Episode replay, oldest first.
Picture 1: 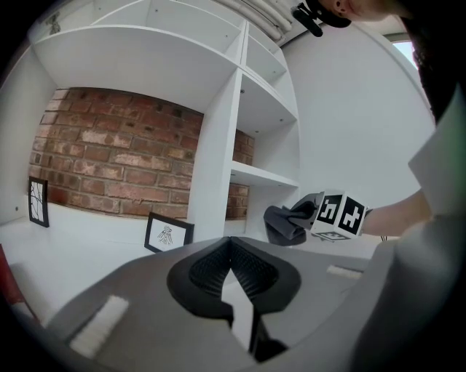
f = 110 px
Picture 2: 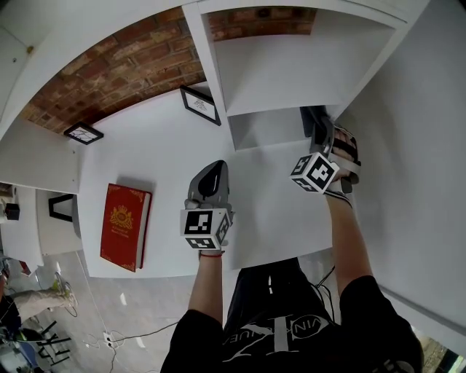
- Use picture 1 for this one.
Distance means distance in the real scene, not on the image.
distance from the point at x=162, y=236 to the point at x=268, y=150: 49.1 cm
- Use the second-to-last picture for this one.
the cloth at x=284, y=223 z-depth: 29.6 cm
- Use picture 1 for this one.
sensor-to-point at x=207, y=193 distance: 21.7 cm
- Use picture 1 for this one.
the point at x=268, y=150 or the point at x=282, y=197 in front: the point at x=282, y=197
